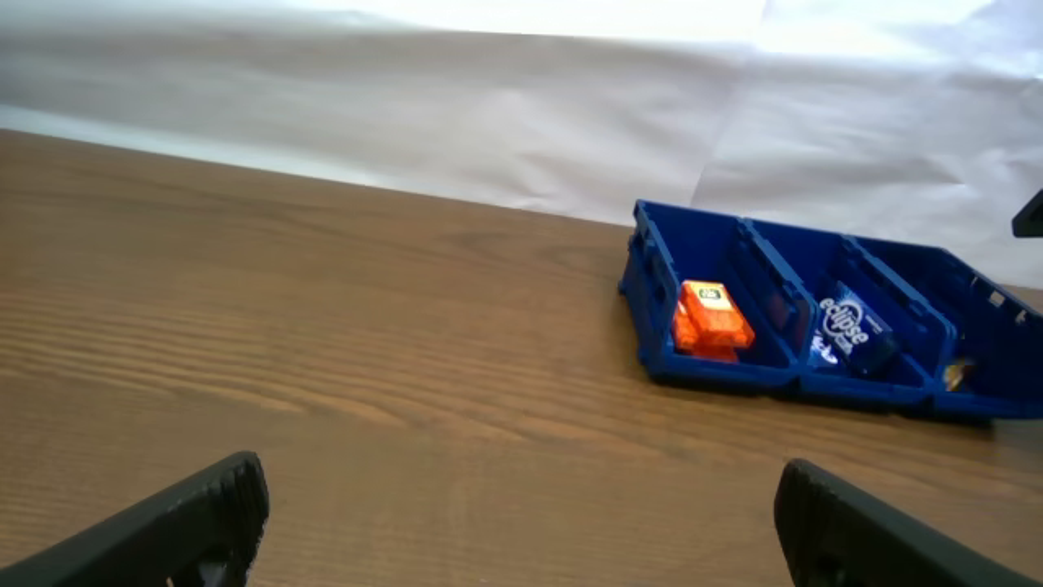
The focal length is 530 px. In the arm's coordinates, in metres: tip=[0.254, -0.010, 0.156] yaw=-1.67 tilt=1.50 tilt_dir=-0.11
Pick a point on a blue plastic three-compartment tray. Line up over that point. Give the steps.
Blue plastic three-compartment tray: at (732, 374)
Where the gripper would land: below the image
Offset right in the image: about 0.164 m
Offset up in the image: about 0.236 m
Image right, in the arm's axes = (cos(yaw), sin(yaw)) = (cos(-1.67), sin(-1.67)) = (-0.099, -0.995)
Image up, in the arm's axes = (-sin(yaw), cos(yaw)) = (0.995, -0.099)
Move = offset right * image right + offset up * image up = 0.164 * (-0.099, -0.995) + 0.236 * (0.995, -0.099) = (0.219, -0.187) m
New position = tip + move = (0.254, -0.010) + (0.219, -0.187) = (0.473, -0.197) m
Distance to move = sqrt(0.219^2 + (-0.187)^2) = 0.288 m
Lined up before the move (within 0.02 m)? 0.288 >= 0.02, so no
